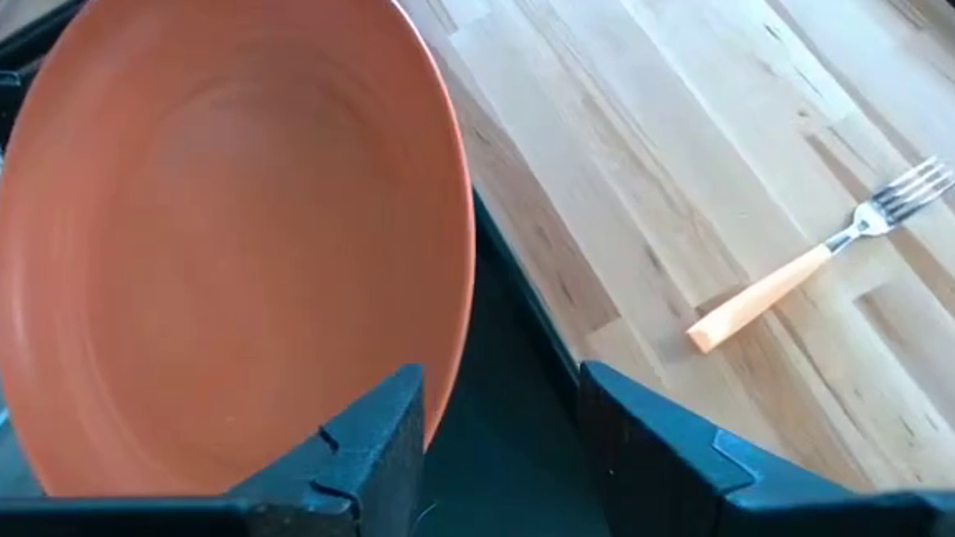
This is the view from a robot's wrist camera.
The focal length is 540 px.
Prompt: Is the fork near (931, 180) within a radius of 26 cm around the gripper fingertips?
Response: No.

